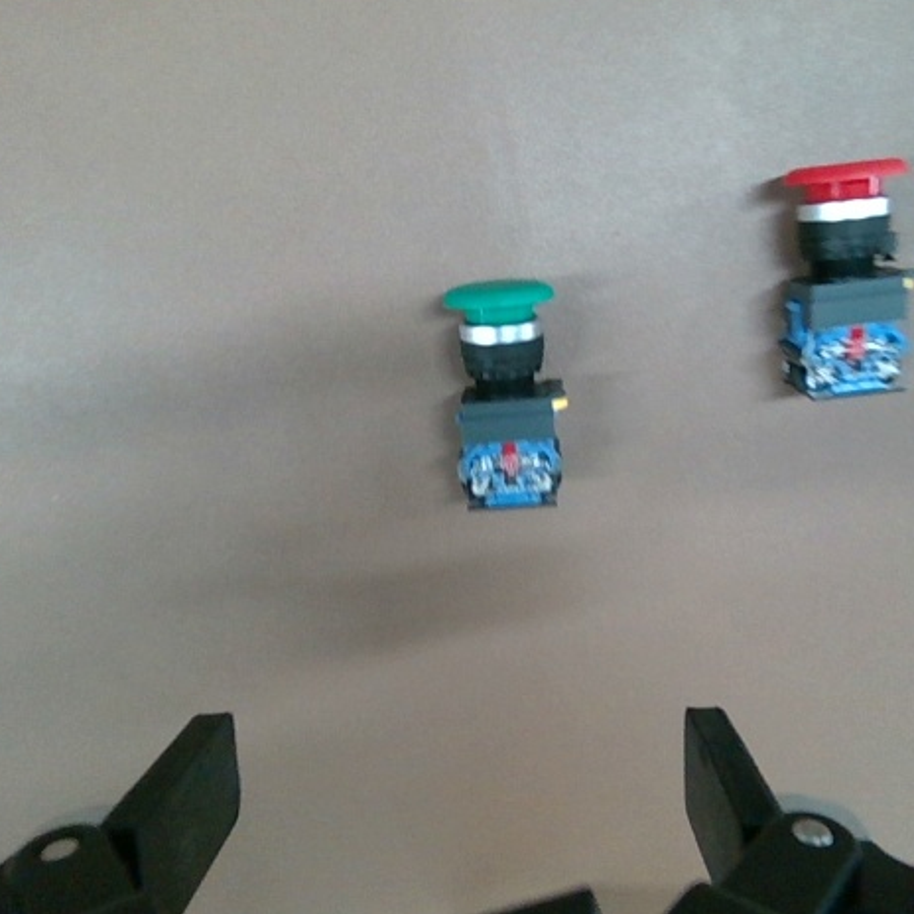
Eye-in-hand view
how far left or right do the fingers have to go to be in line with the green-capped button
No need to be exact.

It's 1cm to the right.

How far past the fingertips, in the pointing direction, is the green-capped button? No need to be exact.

About 10cm along the axis.

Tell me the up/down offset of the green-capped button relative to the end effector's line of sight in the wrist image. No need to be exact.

The green-capped button is 10cm up.

